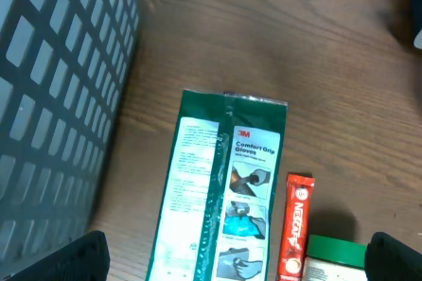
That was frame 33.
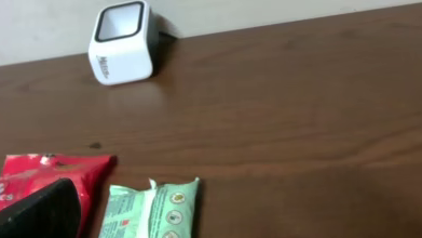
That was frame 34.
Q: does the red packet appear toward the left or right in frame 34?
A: left
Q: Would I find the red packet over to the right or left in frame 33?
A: right
